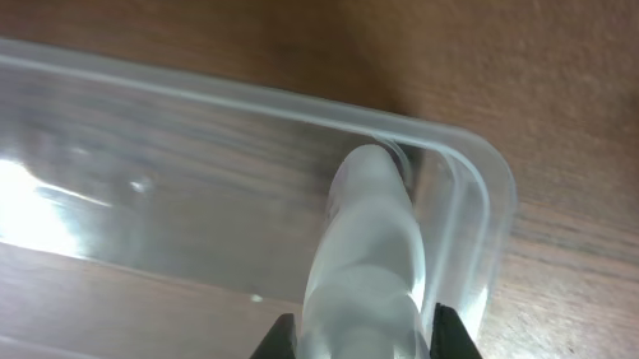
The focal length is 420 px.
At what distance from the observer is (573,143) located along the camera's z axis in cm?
19.7

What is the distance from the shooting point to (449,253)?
8.61 inches

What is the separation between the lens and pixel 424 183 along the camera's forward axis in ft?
0.694

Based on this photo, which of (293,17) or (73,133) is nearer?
(293,17)

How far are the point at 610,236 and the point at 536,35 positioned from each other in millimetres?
110

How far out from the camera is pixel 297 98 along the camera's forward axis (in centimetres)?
21.2

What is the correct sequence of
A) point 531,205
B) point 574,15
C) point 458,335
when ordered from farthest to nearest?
point 531,205 > point 574,15 > point 458,335

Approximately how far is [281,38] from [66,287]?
0.198 meters

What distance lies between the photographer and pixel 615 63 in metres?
0.187

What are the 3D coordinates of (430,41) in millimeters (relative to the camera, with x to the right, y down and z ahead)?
(54, -67, 197)

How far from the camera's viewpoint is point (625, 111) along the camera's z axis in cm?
19.1

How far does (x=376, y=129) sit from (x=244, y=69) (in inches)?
2.91

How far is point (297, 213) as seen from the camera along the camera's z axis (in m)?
0.225

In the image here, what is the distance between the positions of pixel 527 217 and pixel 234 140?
0.158m

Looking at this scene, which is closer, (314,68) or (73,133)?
(314,68)

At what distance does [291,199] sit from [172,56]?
0.314ft

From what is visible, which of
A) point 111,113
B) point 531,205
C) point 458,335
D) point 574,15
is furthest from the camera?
point 111,113

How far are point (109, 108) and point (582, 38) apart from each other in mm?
241

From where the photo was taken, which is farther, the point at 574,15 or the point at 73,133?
the point at 73,133

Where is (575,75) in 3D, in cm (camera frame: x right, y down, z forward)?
(12.2, -5.0, 19.1)

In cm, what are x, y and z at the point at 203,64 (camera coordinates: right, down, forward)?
(-5.9, -5.9, 21.6)

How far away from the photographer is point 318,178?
0.720ft

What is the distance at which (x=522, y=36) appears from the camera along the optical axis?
19.1cm
